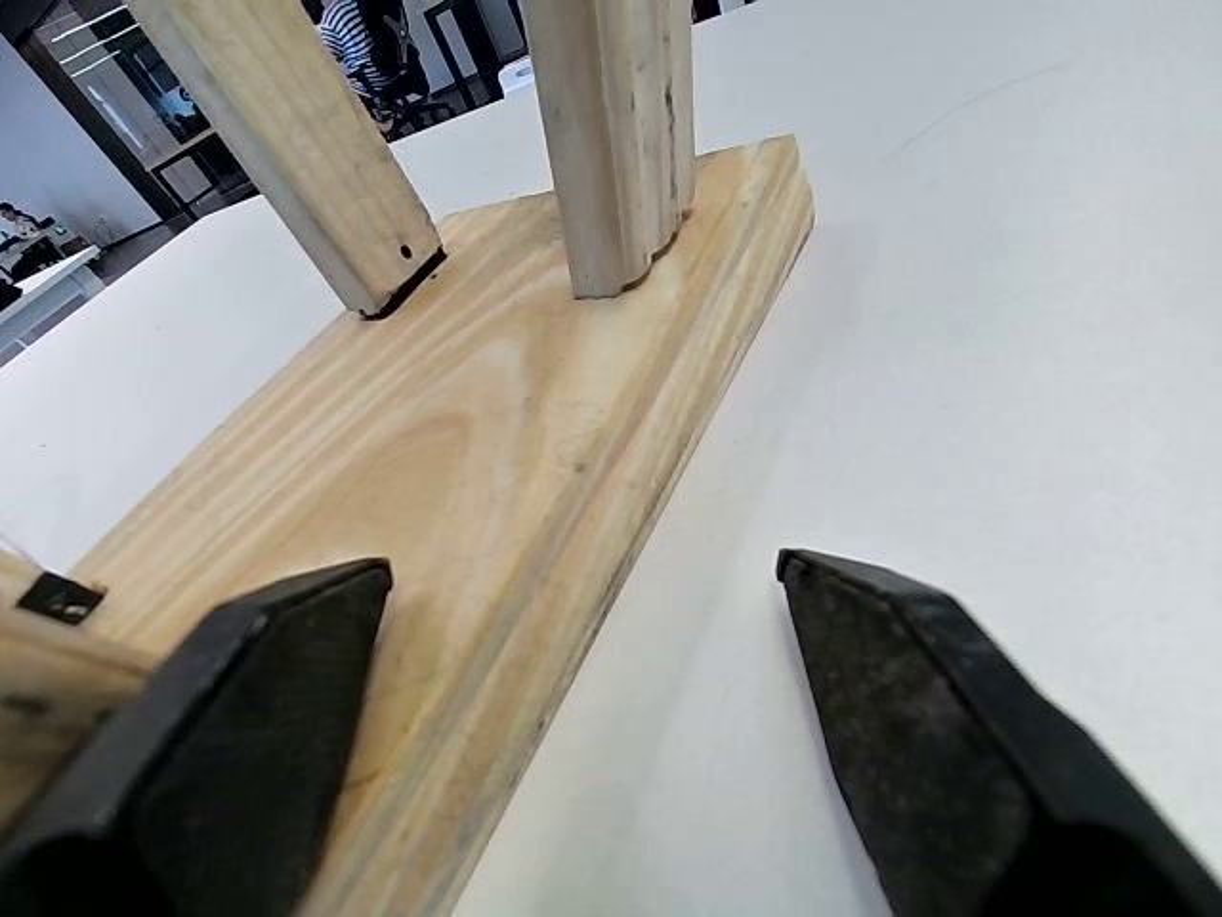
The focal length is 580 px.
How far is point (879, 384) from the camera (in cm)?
13.1
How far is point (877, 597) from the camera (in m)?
0.07
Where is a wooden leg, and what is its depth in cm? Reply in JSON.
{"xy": [252, 62], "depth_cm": 16.7}
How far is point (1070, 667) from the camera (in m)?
0.09
